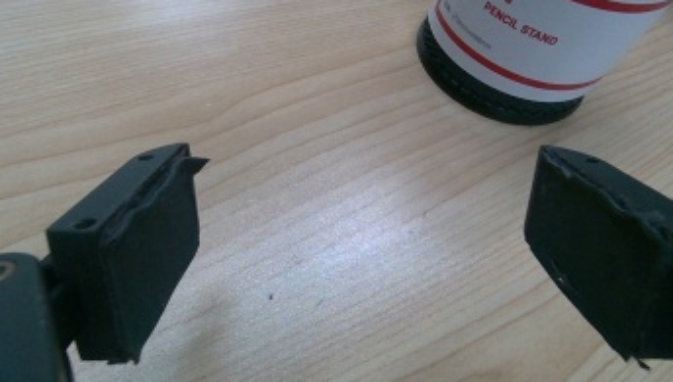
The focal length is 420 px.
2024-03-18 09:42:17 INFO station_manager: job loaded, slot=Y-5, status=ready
What's the depth of the spot at (135, 335) in this frame, in inches? Number only. Answer: 2.8
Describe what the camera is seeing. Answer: The view looks down at a pale wooden surface with visible grain and a few tiny dark specks. Two dark gripper fingers reach in from the left and right sides, with an open gap between them. Near the top right is the lower part of a black-based container with a white label and red bands, cut off by the edge of the photo.
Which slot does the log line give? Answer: The log line gives slot Y-5.
Let me know the depth of the spot at (646, 285). I need it in inches. Number only. Answer: 2.7
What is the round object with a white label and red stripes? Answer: A pencil stand
distance from camera to the stand at pixel (548, 28), in inches? Number only. Answer: 5.7
